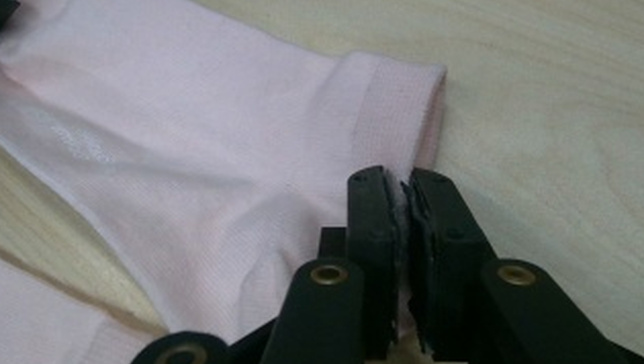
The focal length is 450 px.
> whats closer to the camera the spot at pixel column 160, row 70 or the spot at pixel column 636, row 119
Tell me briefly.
The spot at pixel column 636, row 119 is the nearer one.
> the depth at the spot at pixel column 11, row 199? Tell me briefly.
It's 5.7in away.
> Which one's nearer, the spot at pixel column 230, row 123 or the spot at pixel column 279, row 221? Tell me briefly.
The spot at pixel column 279, row 221 is in front.
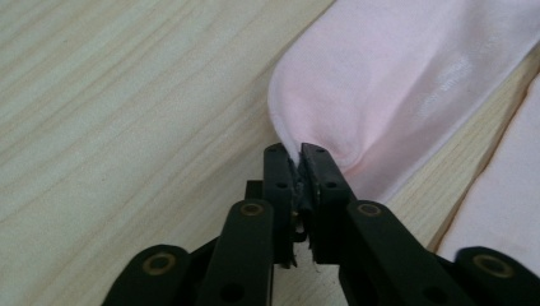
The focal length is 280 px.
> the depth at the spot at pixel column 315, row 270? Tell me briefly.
It's 4.4in away.
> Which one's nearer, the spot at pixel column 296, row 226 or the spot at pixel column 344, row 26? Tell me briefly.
The spot at pixel column 296, row 226 is in front.
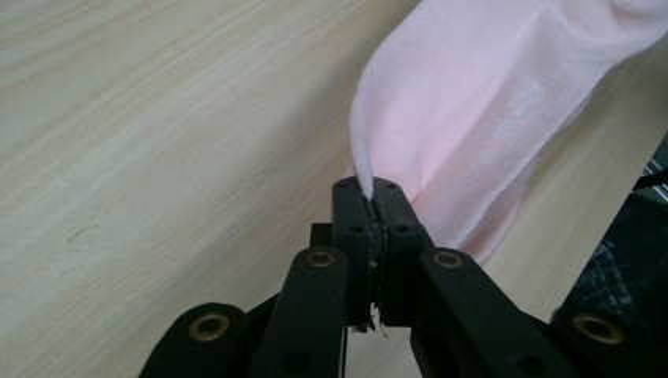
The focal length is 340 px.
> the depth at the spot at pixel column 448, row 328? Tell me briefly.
It's 2.4in away.
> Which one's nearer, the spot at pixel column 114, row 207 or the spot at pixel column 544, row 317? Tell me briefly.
The spot at pixel column 114, row 207 is in front.
